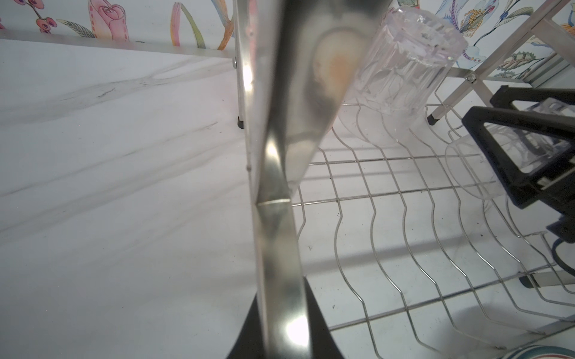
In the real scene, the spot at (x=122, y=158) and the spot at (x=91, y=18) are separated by 0.24 m, point to point.
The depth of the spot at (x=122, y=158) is 0.21 m.
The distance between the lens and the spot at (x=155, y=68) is 0.28 m.
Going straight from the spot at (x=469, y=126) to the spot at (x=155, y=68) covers 0.37 m.
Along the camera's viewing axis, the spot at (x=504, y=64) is 0.49 m out.
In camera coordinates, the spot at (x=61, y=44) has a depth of 0.27 m.
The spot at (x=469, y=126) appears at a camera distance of 0.17 m.
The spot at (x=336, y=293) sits 0.19 m from the camera.
